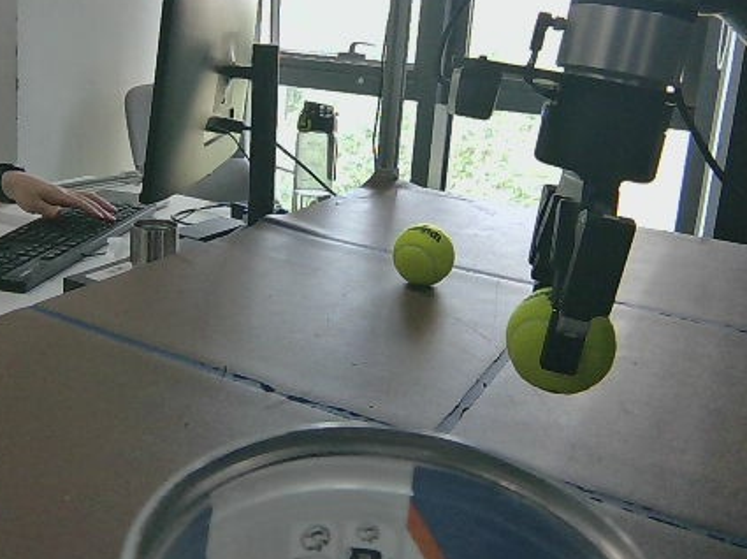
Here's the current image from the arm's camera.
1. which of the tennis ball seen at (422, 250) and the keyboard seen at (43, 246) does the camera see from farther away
keyboard
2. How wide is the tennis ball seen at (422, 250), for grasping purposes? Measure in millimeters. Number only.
65
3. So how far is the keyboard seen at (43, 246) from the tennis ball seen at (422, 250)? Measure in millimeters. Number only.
617
